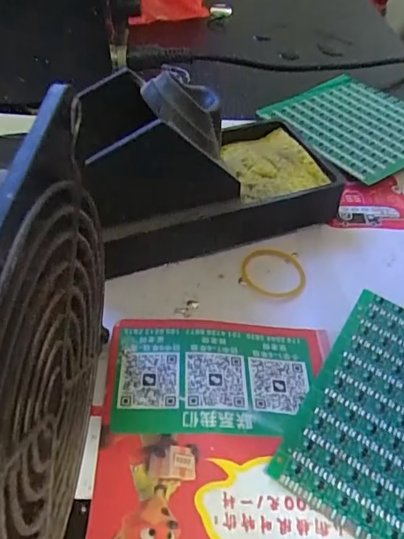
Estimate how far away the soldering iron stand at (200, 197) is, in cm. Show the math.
Edges: (83, 181), (344, 181)
Actual size ≈ 13.1 cm
Size in the image = 344 - 83 = 261 px
Focal length ≈ 470 px
Depth = focal length * actual size / size in the image = 470 * 13.1 / 261 = 23.6 cm
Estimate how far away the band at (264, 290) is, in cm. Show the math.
Edges: (239, 276), (306, 276)
Actual size ≈ 3.3 cm
Size in the image = 306 - 239 = 67 px
Depth = focal length * actual size / size in the image = 470 * 3.3 / 67 = 23.1 cm
